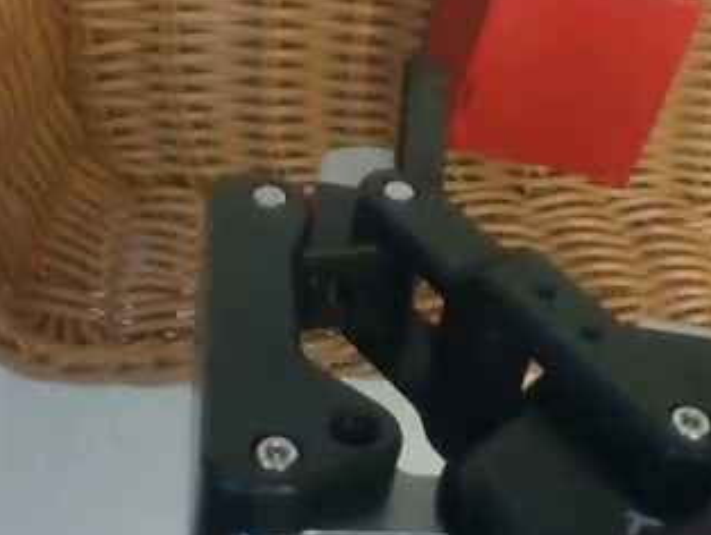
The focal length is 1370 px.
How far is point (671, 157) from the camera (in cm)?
40.3
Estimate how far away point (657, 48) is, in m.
0.32
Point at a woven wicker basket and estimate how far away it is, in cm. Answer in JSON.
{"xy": [50, 103], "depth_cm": 35.2}
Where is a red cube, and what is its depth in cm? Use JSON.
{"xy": [560, 32], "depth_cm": 31.6}
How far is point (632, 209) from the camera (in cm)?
40.7
